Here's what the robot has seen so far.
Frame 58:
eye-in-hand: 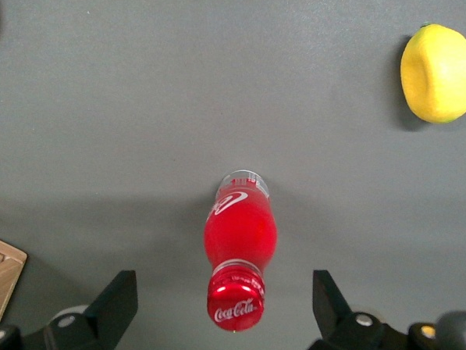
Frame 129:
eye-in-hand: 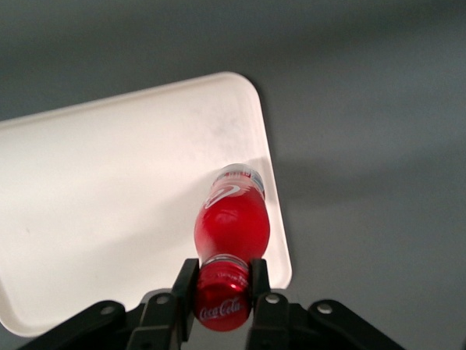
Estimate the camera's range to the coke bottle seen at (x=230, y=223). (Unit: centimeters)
In this image, the depth of the coke bottle seen at (x=230, y=223) is roughly 18cm.
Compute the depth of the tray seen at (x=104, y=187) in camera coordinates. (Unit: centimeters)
The estimated depth of the tray seen at (x=104, y=187) from the camera is 35cm.
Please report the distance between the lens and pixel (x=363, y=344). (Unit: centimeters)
Relative to the camera, pixel (x=363, y=344) sits at a depth of 8cm.
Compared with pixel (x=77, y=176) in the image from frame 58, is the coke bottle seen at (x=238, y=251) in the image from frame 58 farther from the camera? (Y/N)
N
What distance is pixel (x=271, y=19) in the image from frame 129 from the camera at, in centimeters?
The z-distance from the camera to pixel (x=271, y=19) in the image from frame 129 is 31cm.
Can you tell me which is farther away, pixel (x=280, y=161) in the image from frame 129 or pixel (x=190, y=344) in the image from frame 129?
Between pixel (x=280, y=161) in the image from frame 129 and pixel (x=190, y=344) in the image from frame 129, the object deeper in the scene is pixel (x=190, y=344) in the image from frame 129.
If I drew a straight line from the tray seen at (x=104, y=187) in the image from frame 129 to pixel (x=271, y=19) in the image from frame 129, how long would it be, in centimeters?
The straight-line distance between the tray seen at (x=104, y=187) in the image from frame 129 and pixel (x=271, y=19) in the image from frame 129 is 26cm.
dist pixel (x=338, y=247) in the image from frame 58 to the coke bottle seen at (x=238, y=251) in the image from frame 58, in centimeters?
Straight-line distance, pixel (x=338, y=247) in the image from frame 58 to the coke bottle seen at (x=238, y=251) in the image from frame 58: 20cm.
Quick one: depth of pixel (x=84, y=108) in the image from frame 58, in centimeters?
The camera sees pixel (x=84, y=108) in the image from frame 58 at a depth of 30cm.
